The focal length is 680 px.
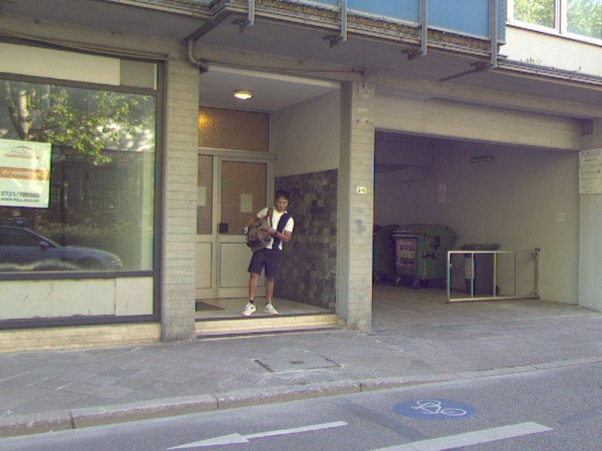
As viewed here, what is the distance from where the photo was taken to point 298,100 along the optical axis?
35.1ft

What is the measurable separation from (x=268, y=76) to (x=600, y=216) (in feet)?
21.5

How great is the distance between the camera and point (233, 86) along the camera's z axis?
9891mm

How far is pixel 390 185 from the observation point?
17931 millimetres

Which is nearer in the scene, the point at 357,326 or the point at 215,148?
the point at 357,326

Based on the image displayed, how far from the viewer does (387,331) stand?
9.07 m

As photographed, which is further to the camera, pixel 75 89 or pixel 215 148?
pixel 215 148

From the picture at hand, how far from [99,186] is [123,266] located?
376 centimetres

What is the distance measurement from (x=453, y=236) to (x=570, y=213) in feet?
11.3

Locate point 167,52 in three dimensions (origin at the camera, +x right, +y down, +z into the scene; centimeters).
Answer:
(-161, -202, 831)

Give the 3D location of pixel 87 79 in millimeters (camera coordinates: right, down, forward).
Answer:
(-2439, -1608, 7942)

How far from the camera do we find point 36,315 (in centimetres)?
775

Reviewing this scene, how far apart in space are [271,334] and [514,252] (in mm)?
7093

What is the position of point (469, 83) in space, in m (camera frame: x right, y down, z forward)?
(2.64, -2.12, 10.36)

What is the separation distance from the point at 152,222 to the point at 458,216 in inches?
353

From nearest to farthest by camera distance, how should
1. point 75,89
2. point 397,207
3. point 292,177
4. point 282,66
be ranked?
point 75,89 < point 282,66 < point 292,177 < point 397,207

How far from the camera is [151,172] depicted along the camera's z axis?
8186mm

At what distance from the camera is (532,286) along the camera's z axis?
524 inches

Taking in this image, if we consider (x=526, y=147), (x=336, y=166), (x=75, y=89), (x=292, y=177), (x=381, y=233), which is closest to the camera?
(x=75, y=89)

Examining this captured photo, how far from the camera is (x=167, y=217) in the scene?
27.2 ft

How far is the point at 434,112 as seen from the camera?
1077 centimetres

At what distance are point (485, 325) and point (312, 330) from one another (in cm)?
260

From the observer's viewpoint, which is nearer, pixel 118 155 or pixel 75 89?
pixel 75 89
